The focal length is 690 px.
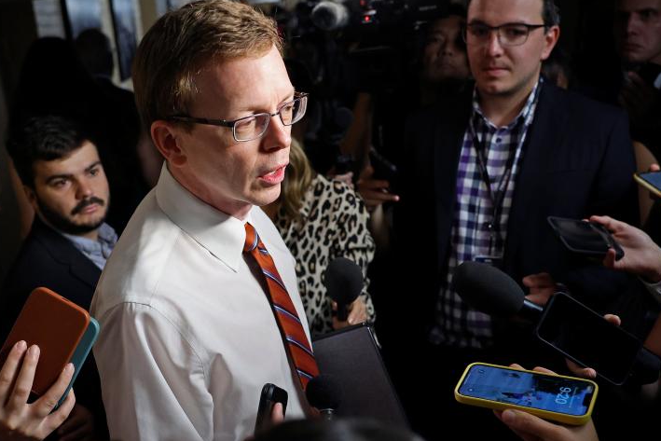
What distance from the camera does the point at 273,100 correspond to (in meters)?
1.48

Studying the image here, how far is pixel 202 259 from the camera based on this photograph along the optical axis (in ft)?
4.82

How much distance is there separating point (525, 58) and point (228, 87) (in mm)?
1347

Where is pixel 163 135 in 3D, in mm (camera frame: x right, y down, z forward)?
(-367, -185, 1505)

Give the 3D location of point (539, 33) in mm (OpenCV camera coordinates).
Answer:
(693, -624, 2492)

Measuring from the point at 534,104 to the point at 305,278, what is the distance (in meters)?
0.99

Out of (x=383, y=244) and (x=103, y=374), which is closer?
(x=103, y=374)

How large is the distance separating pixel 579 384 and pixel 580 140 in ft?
4.21

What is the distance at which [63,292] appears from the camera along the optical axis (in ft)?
7.29

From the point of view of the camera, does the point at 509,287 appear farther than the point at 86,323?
Yes

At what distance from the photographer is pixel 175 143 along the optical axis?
1.50m

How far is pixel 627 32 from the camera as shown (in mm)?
3859

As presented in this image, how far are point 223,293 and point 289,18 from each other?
402cm

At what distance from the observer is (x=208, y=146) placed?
1454mm

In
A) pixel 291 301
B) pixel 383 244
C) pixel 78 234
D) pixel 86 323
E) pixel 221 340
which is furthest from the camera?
pixel 383 244

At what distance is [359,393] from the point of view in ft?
5.24

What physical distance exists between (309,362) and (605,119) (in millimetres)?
1474

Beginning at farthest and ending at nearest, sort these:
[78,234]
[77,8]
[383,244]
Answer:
[77,8] > [383,244] > [78,234]

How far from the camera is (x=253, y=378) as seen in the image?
55.2 inches

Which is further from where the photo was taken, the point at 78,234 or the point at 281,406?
the point at 78,234

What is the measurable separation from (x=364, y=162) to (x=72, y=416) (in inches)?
80.6

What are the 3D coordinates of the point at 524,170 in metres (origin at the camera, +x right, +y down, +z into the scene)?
(0.63, -0.16, 2.41)

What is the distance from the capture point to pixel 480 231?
8.19 feet
